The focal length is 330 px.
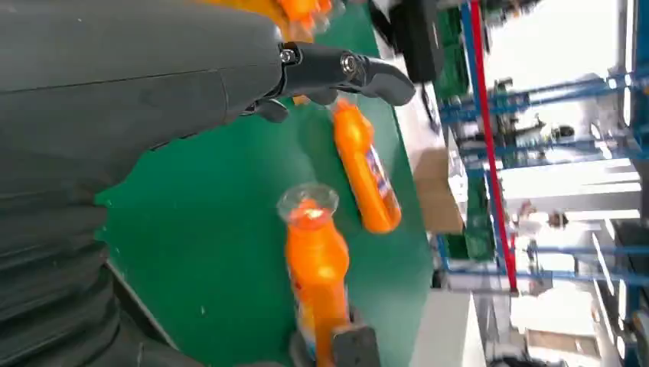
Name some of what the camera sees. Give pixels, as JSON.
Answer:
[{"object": "bottle", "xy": [317, 268]}]

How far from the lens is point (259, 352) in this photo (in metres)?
0.380
